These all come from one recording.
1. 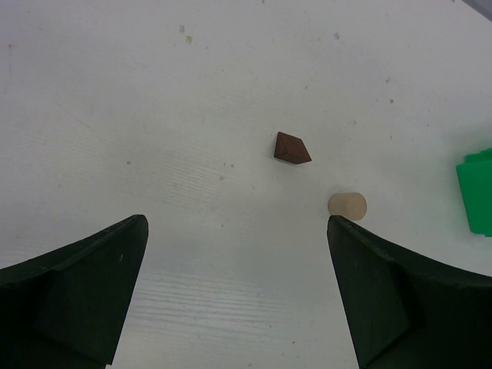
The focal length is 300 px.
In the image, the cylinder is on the right.
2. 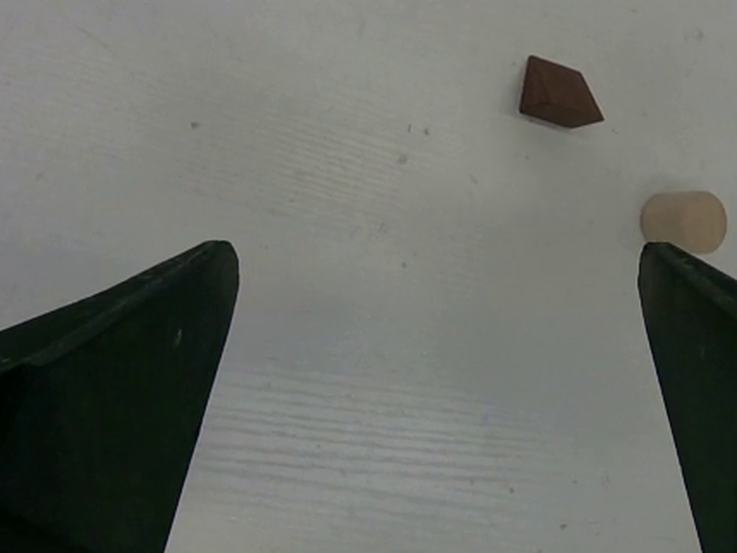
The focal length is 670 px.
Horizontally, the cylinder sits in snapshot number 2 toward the right.
